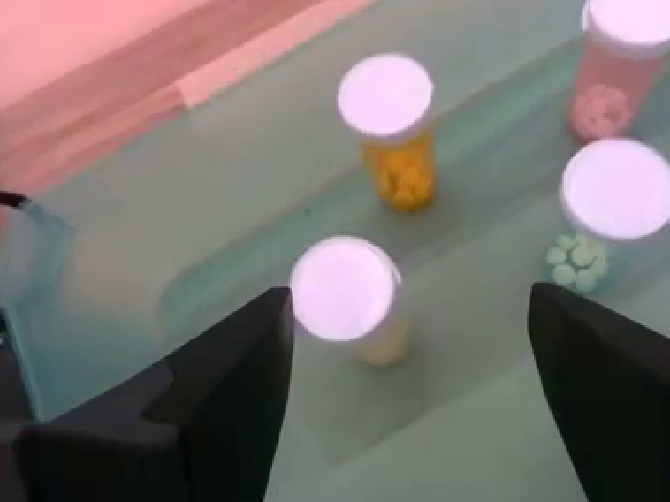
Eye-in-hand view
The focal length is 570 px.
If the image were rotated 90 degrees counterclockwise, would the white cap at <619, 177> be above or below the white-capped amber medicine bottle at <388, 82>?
above

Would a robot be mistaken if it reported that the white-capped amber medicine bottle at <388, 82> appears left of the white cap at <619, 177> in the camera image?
no

